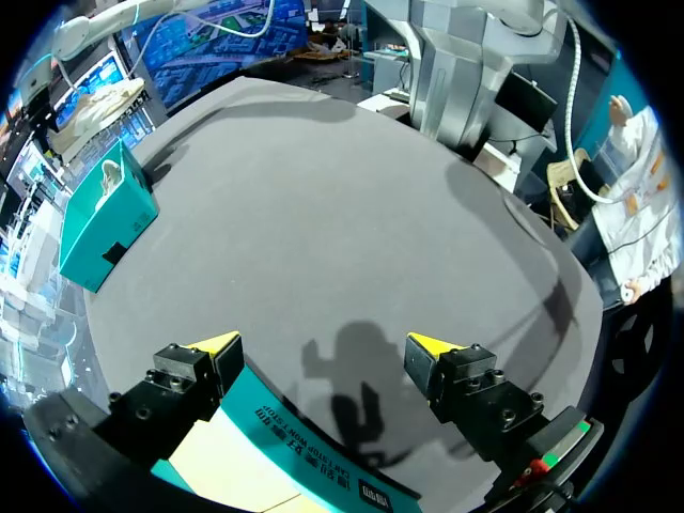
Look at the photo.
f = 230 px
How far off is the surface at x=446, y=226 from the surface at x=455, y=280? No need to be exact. roughly 10cm
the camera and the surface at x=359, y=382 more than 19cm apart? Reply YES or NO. YES
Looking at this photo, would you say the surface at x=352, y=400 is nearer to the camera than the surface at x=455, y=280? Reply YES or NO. YES
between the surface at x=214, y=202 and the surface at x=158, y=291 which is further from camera the surface at x=214, y=202
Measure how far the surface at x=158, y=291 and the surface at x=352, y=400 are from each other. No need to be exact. roughly 39cm
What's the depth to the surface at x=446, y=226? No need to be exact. roughly 37cm
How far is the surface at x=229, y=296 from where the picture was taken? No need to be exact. roughly 33cm
